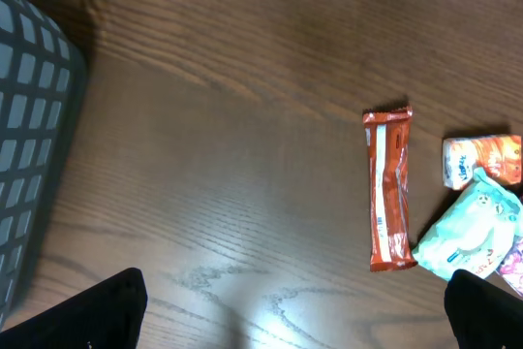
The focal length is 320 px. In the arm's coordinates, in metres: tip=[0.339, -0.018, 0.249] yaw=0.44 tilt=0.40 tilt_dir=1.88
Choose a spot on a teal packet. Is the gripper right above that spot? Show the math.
Teal packet: pixel (468, 241)
Spot straight below the gripper: (281, 190)
Gap right in the image ≈ 0.195 m
Gap up in the image ≈ -0.049 m
Image right, in the arm's axes = (cos(yaw), sin(yaw)) = (cos(0.44), sin(0.44)) = (0.905, 0.426)
Image up, in the arm's axes = (-sin(yaw), cos(yaw)) = (-0.426, 0.905)
Move = gap right * image right + gap up * image up = 0.195 * (0.905, 0.426) + (-0.049) * (-0.426, 0.905) = (0.197, 0.039) m
New position = tip + move = (0.339, -0.018) + (0.197, 0.039) = (0.536, 0.021) m
Distance to move = sqrt(0.197^2 + 0.039^2) = 0.201 m
Lined up (within 0.02 m)? 0.201 >= 0.02, so no
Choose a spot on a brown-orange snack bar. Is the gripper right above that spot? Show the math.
Brown-orange snack bar: pixel (387, 125)
Spot straight below the gripper: (281, 190)
Gap right in the image ≈ 0.114 m
Gap up in the image ≈ 0.072 m
Image right, in the arm's axes = (cos(yaw), sin(yaw)) = (cos(0.44), sin(0.44)) = (0.905, 0.426)
Image up, in the arm's axes = (-sin(yaw), cos(yaw)) = (-0.426, 0.905)
Move = gap right * image right + gap up * image up = 0.114 * (0.905, 0.426) + 0.072 * (-0.426, 0.905) = (0.072, 0.114) m
New position = tip + move = (0.339, -0.018) + (0.072, 0.114) = (0.411, 0.096) m
Distance to move = sqrt(0.072^2 + 0.114^2) = 0.135 m
Lined up (within 0.02 m)? 0.135 >= 0.02, so no
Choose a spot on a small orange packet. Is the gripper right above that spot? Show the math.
Small orange packet: pixel (491, 151)
Spot straight below the gripper: (281, 190)
Gap right in the image ≈ 0.218 m
Gap up in the image ≈ 0.045 m
Image right, in the arm's axes = (cos(yaw), sin(yaw)) = (cos(0.44), sin(0.44)) = (0.905, 0.426)
Image up, in the arm's axes = (-sin(yaw), cos(yaw)) = (-0.426, 0.905)
Move = gap right * image right + gap up * image up = 0.218 * (0.905, 0.426) + 0.045 * (-0.426, 0.905) = (0.178, 0.134) m
New position = tip + move = (0.339, -0.018) + (0.178, 0.134) = (0.517, 0.116) m
Distance to move = sqrt(0.178^2 + 0.134^2) = 0.223 m
Lined up (within 0.02 m)? 0.223 >= 0.02, so no
